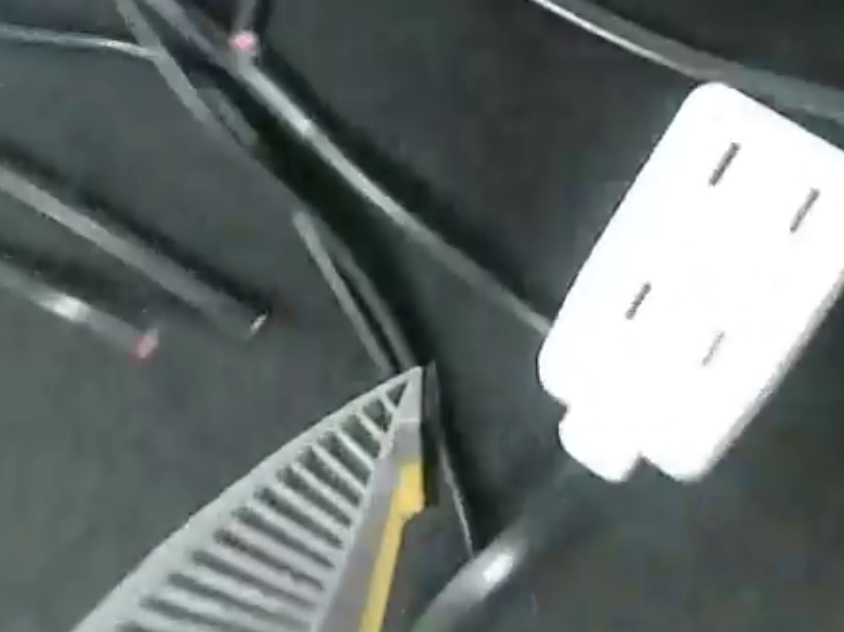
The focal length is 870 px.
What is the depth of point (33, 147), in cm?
17.5
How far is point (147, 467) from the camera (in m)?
0.17
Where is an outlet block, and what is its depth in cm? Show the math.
Position in the image: (713, 295)
Edge pixels: (592, 470), (806, 131)
Size in the image = √((806 - 592)² + (470 - 131)²) = 401 px
Physical size ≈ 6.1 cm
Depth = focal length · physical size / size in the image = 870 · 6.1 / 401 = 13.2 cm
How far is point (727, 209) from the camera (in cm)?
13.0
